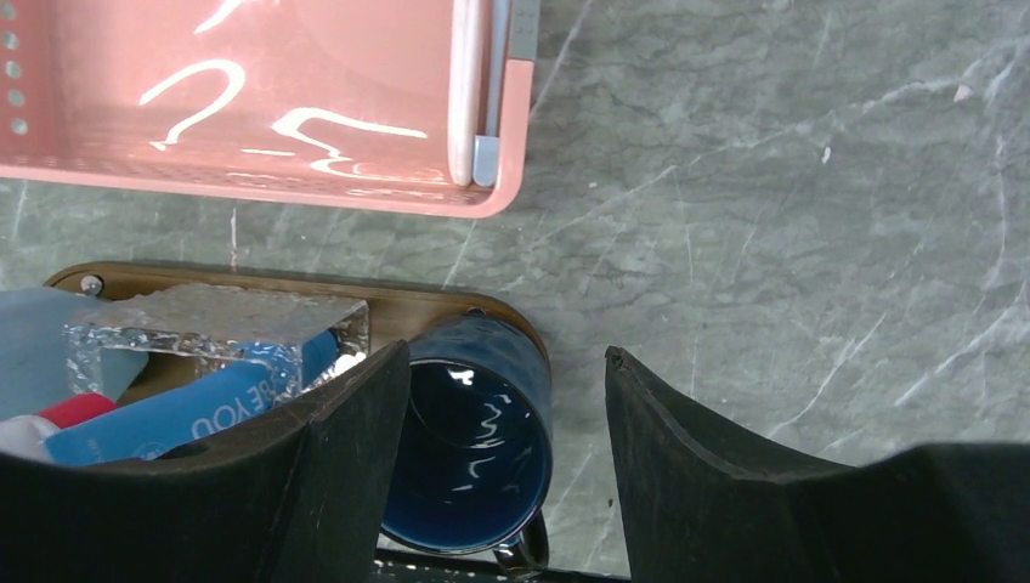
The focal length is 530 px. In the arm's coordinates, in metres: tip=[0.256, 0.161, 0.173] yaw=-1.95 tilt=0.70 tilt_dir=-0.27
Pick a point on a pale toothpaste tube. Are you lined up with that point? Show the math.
Pale toothpaste tube: at (230, 395)
Going straight down, the gripper lands at: (541, 273)
Offset right in the image ~ -0.114 m
Offset up in the image ~ -0.033 m
Image right, in the arm's axes = (cos(yaw), sin(yaw)) = (cos(-1.95), sin(-1.95)) = (-0.370, -0.929)
Image up, in the arm's axes = (-sin(yaw), cos(yaw)) = (0.929, -0.370)
Move = offset right * image right + offset up * image up = -0.114 * (-0.370, -0.929) + (-0.033) * (0.929, -0.370) = (0.012, 0.118) m
New position = tip + move = (0.256, 0.161) + (0.012, 0.118) = (0.268, 0.279) m
Distance to move = sqrt(0.012**2 + 0.118**2) = 0.119 m
Lined up (within 0.02 m)? 0.119 >= 0.02, so no
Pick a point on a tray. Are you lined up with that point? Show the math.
Tray: at (309, 102)
Going straight down, the gripper lands at: (541, 273)
Offset right in the image ~ -0.131 m
Offset up in the image ~ 0.097 m
Image right, in the arm's axes = (cos(yaw), sin(yaw)) = (cos(-1.95), sin(-1.95)) = (-0.370, -0.929)
Image up, in the arm's axes = (-sin(yaw), cos(yaw)) = (0.929, -0.370)
Move = offset right * image right + offset up * image up = -0.131 * (-0.370, -0.929) + 0.097 * (0.929, -0.370) = (0.139, 0.086) m
New position = tip + move = (0.256, 0.161) + (0.139, 0.086) = (0.395, 0.247) m
Distance to move = sqrt(0.139**2 + 0.086**2) = 0.163 m
Lined up (within 0.02 m)? 0.163 >= 0.02, so no
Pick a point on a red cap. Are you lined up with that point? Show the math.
Red cap: at (88, 401)
Going straight down, the gripper lands at: (541, 273)
Offset right in the image ~ -0.155 m
Offset up in the image ~ -0.029 m
Image right, in the arm's axes = (cos(yaw), sin(yaw)) = (cos(-1.95), sin(-1.95)) = (-0.370, -0.929)
Image up, in the arm's axes = (-sin(yaw), cos(yaw)) = (0.929, -0.370)
Move = offset right * image right + offset up * image up = -0.155 * (-0.370, -0.929) + (-0.029) * (0.929, -0.370) = (0.030, 0.155) m
New position = tip + move = (0.256, 0.161) + (0.030, 0.155) = (0.286, 0.316) m
Distance to move = sqrt(0.030**2 + 0.155**2) = 0.158 m
Lined up (within 0.02 m)? 0.158 >= 0.02, so no
